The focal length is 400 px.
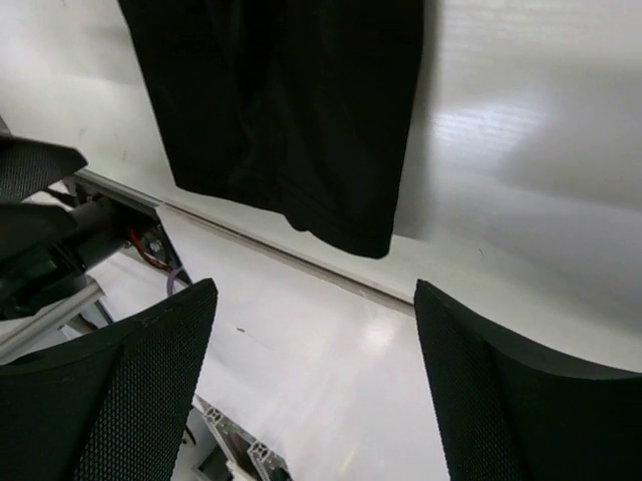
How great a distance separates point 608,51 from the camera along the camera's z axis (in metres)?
0.121

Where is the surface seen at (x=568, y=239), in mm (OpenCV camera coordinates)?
(99, 1, 163)

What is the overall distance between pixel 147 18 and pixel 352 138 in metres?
0.153

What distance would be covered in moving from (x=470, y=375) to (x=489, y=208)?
10.5 cm

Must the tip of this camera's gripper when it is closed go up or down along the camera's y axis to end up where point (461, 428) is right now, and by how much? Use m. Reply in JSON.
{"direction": "down", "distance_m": 0.028}

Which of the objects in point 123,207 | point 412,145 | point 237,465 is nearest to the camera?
point 412,145

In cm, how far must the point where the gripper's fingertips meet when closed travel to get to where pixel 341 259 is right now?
11.1

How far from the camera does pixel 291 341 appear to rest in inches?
14.52

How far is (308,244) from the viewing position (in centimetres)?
27.2

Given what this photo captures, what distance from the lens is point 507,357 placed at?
0.077 metres

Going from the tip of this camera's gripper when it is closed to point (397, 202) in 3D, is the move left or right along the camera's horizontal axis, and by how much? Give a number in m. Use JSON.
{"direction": "right", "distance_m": 0.041}

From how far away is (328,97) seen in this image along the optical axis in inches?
6.79

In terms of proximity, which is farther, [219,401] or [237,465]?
[237,465]

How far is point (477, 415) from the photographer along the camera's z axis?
8.6cm

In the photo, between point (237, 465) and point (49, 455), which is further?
point (237, 465)

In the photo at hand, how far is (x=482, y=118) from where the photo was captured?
0.156 m

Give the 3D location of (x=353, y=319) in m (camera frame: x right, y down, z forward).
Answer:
(0.017, 0.058, 0.279)

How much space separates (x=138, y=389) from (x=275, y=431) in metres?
0.578

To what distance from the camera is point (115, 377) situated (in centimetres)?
8.1

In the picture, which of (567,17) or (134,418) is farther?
(567,17)

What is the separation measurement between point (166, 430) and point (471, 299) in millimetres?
163

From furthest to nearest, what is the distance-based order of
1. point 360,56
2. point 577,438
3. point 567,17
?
point 360,56
point 567,17
point 577,438

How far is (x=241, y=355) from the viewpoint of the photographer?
48.7cm

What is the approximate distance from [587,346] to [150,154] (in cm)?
33.5

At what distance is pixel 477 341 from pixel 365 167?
0.344 feet

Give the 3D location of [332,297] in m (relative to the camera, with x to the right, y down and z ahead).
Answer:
(0.002, 0.042, 0.277)

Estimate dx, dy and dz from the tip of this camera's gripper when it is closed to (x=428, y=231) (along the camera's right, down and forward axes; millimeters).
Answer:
(57, -22, 55)
